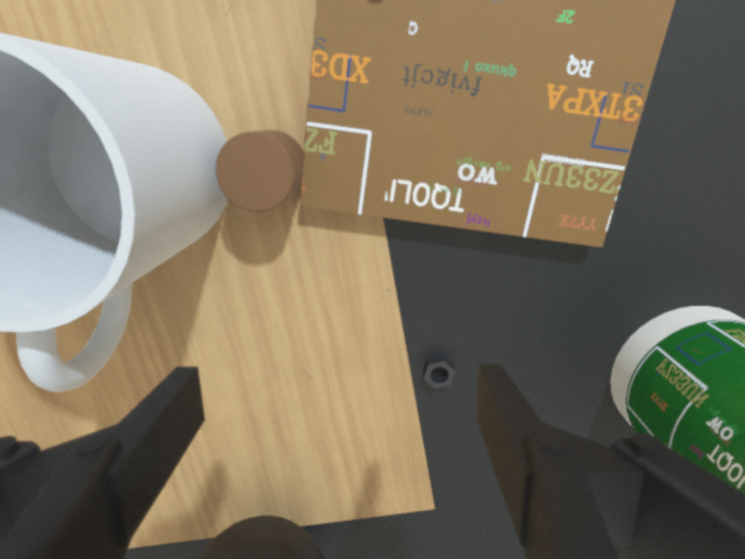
(1) Does the extended centerline of the gripper come within 0.03 m of the nut at pixel 441,379?
Solution: no
(2) Does the extended centerline of the gripper come within 0.05 m of the spot at pixel 552,391?
Solution: no
(3) Does the extended centerline of the gripper come within 0.04 m of the spot at pixel 233,365?
Solution: no
